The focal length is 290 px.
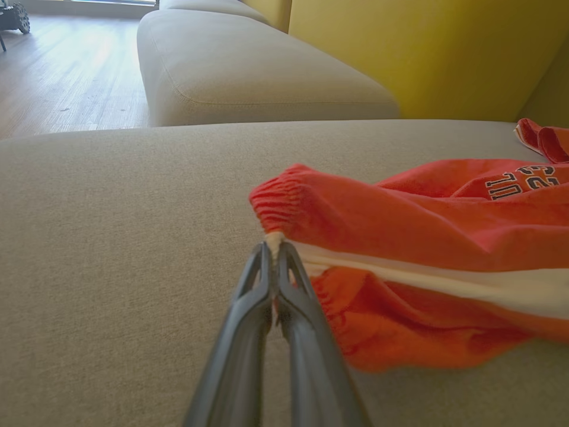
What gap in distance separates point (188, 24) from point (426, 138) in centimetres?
97.7

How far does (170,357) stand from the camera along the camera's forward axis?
145 millimetres

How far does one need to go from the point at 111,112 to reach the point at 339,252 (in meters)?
1.448

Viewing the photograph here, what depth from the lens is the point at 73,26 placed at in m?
2.467

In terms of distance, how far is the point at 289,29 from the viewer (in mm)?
1496

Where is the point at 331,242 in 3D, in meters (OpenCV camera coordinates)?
(0.019, 0.012, 0.122)

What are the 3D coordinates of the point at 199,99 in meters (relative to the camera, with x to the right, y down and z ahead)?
(-0.164, -0.220, 0.560)

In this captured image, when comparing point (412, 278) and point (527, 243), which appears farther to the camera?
point (527, 243)

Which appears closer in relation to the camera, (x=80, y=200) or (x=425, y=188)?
(x=80, y=200)

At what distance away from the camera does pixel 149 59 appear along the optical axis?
2.773 ft

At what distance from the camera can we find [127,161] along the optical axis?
281 millimetres

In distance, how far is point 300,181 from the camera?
0.372 feet

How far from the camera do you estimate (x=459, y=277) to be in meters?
0.152

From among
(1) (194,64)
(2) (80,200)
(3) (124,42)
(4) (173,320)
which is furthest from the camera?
(3) (124,42)

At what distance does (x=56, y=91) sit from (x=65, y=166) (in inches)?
59.34

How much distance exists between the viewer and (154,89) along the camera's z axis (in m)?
0.729

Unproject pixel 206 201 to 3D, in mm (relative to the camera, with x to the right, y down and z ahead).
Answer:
(-65, -9, 240)

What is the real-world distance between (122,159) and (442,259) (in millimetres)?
286

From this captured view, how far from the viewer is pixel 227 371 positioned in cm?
5.8

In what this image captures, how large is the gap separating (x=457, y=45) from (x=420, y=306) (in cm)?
74.6

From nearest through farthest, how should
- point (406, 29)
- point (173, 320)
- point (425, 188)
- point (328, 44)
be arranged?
point (173, 320), point (425, 188), point (406, 29), point (328, 44)

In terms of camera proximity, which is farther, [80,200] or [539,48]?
[539,48]

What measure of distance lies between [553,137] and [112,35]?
2980 mm
